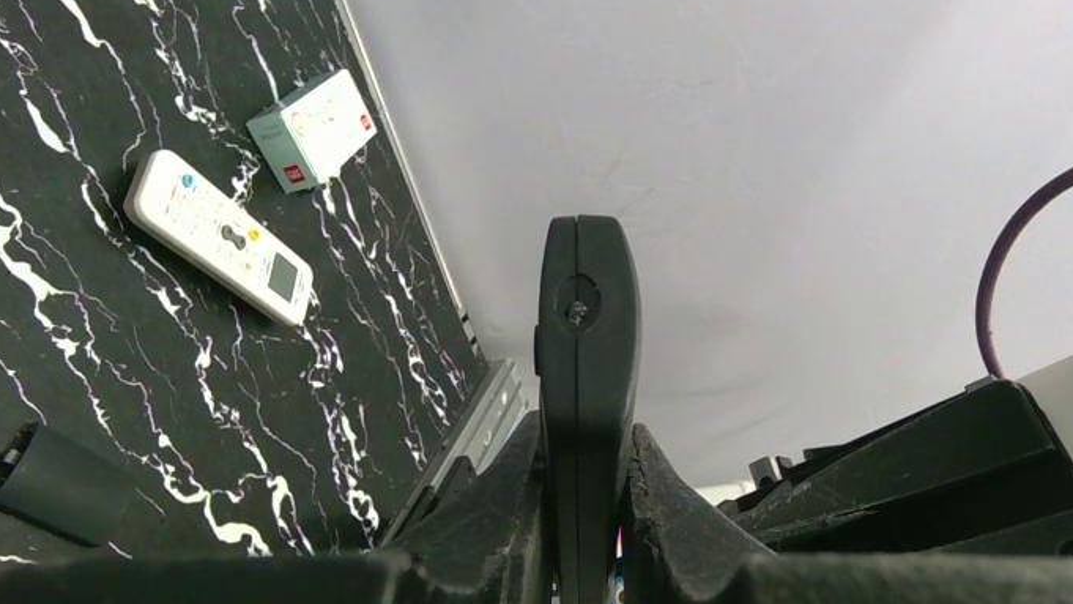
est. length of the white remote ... 13.2 centimeters
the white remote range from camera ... 37.6 centimeters
